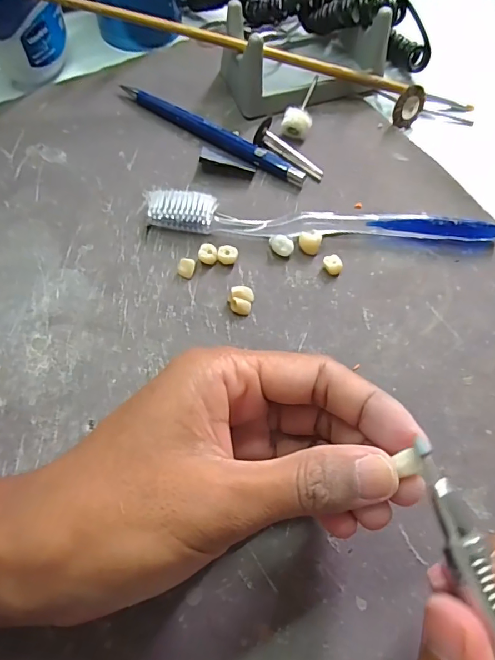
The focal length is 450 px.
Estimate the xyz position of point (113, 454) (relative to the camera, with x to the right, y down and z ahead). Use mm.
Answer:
(-40, 37, 129)

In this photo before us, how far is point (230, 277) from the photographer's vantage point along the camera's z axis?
236 mm

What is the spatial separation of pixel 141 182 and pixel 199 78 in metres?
0.10

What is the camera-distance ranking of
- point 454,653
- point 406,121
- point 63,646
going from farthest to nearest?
point 406,121 → point 63,646 → point 454,653

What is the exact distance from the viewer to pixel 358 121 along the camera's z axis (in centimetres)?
29.7

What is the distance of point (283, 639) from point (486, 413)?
0.434 feet

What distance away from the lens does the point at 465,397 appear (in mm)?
207

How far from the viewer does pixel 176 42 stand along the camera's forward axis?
0.33m

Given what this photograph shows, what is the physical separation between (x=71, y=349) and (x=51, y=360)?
0.01m

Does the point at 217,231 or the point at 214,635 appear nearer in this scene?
the point at 214,635

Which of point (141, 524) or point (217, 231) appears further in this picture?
point (217, 231)

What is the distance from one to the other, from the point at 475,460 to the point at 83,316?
19.6 cm

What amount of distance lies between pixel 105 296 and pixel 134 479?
0.13 metres

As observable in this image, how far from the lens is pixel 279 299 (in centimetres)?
23.1

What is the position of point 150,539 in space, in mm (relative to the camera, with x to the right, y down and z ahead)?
(-26, 55, 113)

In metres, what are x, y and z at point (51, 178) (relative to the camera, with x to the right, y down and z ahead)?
(-0.114, -0.087, 0.268)

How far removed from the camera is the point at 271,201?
10.38 inches

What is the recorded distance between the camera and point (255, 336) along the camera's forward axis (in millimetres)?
221

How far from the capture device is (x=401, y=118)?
29.2cm

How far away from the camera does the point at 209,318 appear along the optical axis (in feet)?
0.74

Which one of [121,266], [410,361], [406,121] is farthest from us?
[406,121]

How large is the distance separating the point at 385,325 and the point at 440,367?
0.109ft

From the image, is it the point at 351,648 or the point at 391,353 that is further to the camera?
the point at 391,353
